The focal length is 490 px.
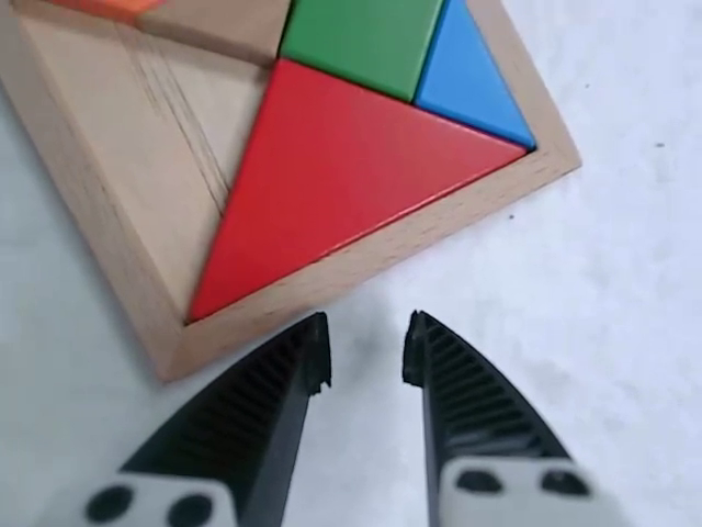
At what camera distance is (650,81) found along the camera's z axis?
0.452 ft

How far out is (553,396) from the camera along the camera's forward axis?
13.4cm

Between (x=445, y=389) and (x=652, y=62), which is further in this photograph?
(x=652, y=62)

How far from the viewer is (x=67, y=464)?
12.1 centimetres

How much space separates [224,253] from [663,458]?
13.1 cm

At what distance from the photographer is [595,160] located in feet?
0.446

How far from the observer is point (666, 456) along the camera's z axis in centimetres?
13.8

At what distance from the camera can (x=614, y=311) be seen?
136 mm

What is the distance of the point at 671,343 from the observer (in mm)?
138

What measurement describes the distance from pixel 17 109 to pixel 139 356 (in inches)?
2.59

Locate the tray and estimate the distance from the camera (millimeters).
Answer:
(363, 257), 120 millimeters

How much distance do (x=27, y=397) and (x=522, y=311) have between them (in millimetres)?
127

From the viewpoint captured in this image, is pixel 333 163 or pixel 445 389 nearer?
pixel 445 389

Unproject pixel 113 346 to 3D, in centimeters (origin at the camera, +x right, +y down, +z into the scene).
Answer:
(-6.1, 2.0, 12.2)

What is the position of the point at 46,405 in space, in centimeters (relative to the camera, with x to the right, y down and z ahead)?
(-7.7, 3.5, 12.1)

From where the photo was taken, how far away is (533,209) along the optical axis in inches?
5.27

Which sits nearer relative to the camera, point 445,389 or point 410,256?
point 445,389

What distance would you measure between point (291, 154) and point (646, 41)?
0.343 feet
